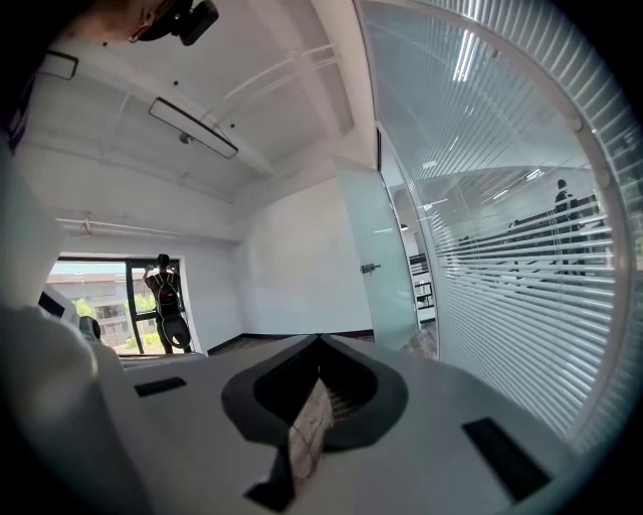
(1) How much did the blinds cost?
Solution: The photo can't tell us what the blinds cost.
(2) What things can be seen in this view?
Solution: A person at a window, a white table, an open door, blinds, ceiling lights and a dark gripper are in view.
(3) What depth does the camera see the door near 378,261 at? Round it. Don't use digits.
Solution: Five feet
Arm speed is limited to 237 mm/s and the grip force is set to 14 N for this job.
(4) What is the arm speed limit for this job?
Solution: 237 mm/s
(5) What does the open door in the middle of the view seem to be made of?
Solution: Frosted glass
